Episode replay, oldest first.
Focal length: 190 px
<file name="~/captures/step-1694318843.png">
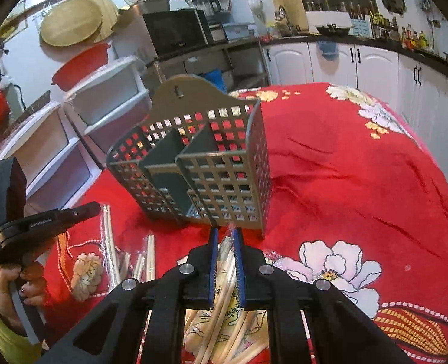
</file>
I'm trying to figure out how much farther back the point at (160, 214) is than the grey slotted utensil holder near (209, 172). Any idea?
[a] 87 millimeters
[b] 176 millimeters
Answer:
[a]
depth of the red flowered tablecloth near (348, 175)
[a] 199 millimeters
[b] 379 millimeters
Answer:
[a]
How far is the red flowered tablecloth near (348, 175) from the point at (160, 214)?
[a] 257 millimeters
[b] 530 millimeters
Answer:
[a]
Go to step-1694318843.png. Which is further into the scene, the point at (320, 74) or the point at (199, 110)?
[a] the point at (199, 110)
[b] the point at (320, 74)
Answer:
[b]
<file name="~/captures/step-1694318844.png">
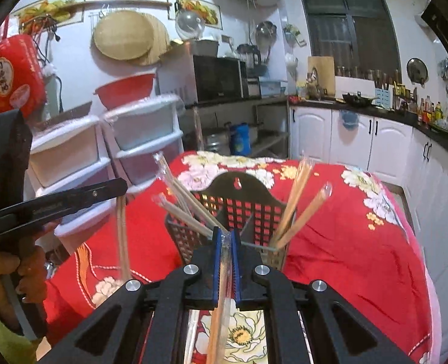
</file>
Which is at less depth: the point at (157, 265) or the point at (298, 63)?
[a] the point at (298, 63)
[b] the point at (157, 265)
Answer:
[b]
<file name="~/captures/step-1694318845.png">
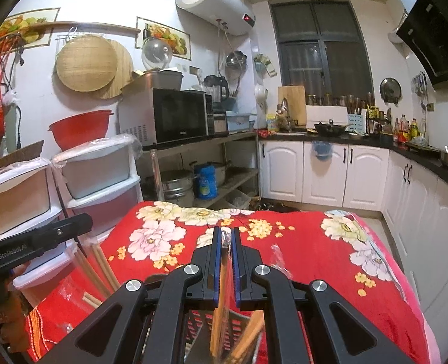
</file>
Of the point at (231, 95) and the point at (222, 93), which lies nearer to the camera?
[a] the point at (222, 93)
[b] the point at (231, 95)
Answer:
[a]
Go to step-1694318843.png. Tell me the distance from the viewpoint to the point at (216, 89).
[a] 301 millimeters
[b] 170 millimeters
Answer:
[b]
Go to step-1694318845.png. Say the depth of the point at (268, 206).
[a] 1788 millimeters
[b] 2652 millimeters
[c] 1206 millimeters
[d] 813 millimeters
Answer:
[a]
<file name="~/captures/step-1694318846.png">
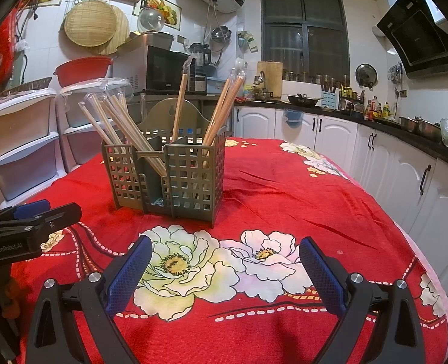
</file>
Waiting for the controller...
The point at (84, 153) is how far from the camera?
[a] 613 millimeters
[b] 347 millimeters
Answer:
[a]
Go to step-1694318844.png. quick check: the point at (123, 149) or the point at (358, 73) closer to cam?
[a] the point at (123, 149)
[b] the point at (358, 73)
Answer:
[a]
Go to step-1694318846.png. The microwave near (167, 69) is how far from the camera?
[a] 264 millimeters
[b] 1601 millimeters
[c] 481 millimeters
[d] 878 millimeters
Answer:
[d]
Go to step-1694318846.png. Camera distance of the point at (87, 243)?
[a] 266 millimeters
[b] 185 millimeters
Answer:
[b]
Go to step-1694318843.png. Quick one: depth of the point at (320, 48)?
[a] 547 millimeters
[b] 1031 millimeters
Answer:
[b]
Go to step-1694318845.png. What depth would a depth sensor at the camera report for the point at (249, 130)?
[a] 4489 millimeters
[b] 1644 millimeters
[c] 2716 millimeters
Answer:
[b]
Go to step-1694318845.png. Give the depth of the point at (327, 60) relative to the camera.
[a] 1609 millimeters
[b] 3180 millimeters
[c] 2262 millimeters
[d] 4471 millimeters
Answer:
[a]
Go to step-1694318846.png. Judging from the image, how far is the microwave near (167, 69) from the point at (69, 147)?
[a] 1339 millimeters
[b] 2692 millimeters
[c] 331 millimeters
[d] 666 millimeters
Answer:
[d]
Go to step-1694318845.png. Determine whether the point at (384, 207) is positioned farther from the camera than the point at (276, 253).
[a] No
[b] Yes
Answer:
[b]
